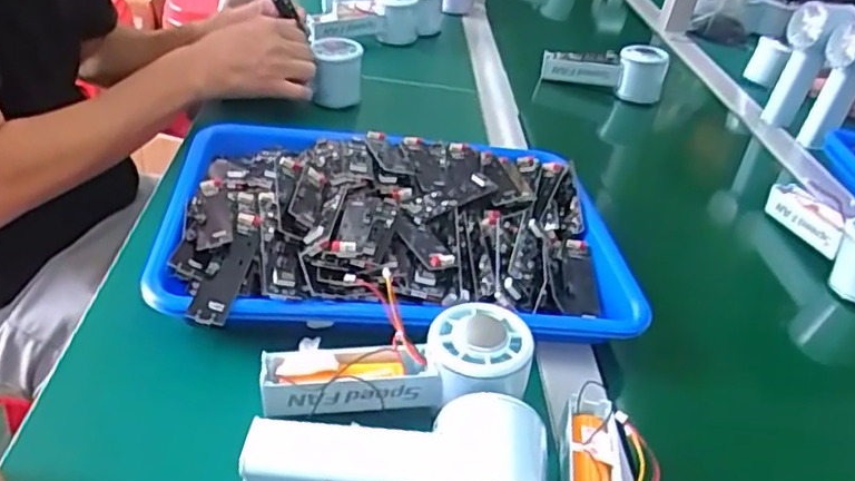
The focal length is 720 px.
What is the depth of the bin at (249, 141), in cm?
54.7
